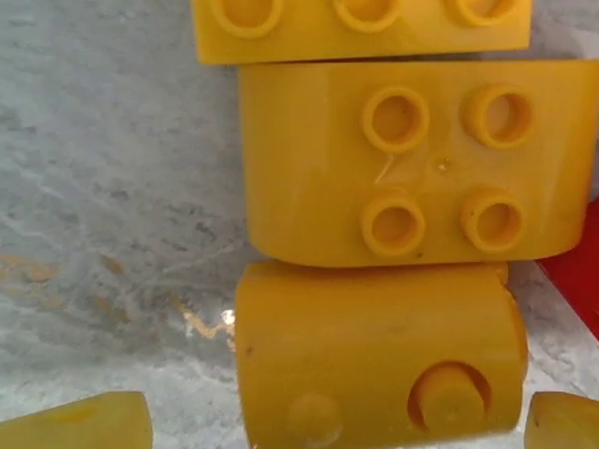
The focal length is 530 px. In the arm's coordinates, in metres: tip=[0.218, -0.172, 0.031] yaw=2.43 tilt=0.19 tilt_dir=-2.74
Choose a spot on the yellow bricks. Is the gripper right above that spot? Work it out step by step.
Yellow bricks: pixel (377, 358)
Going straight down, the gripper lands at: (337, 421)
Offset right in the picture ≈ 0.006 m
Offset up in the picture ≈ 0.018 m
Picture right, in the arm's axes = (cos(yaw), sin(yaw)) = (cos(2.43), sin(2.43)) = (-0.757, 0.653)
Picture up, in the arm's axes = (-sin(yaw), cos(yaw)) = (-0.653, -0.757)
Move = offset right × picture right + offset up × picture up = 0.006 × (-0.757, 0.653) + 0.018 × (-0.653, -0.757) = (-0.016, -0.010) m
New position = tip + move = (0.218, -0.172) + (-0.016, -0.010) = (0.202, -0.182) m
Distance to move = √((-0.016)² + (-0.010)²) = 0.019 m
Lined up (within 0.02 m)? 0.019 < 0.02, so yes
